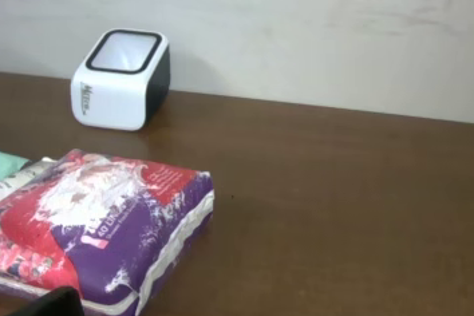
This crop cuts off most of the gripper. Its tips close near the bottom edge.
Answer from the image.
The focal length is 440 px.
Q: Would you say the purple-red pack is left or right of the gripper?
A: left
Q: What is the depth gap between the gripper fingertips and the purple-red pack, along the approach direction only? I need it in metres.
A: 0.155
